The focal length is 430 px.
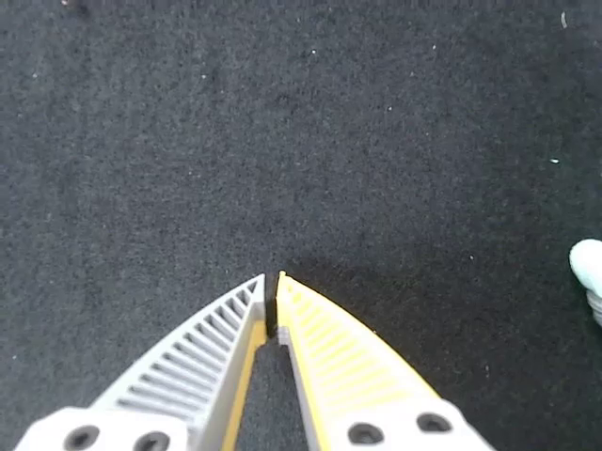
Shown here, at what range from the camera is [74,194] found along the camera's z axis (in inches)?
6.32

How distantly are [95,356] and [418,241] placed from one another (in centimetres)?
12.4

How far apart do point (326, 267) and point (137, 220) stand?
0.07 meters

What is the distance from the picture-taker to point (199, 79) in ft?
0.53

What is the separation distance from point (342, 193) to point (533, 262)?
0.07 meters

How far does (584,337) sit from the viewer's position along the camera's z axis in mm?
147

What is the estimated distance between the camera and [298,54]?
16.0cm

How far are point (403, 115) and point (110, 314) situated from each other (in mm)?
129

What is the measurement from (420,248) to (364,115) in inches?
2.06

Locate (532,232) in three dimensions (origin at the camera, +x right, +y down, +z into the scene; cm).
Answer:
(8.5, 0.4, 15.0)

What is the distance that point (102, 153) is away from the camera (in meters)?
0.16

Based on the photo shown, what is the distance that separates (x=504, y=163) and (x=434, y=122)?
28 mm

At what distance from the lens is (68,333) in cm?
15.7

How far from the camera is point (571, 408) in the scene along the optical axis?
0.15m

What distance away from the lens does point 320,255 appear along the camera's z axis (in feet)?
0.51

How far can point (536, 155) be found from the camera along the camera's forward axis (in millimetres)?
152

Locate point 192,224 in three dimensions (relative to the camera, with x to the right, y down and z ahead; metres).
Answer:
(-0.036, 0.001, 0.157)

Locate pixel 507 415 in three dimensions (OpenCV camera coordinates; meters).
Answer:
(0.074, 0.067, 0.147)
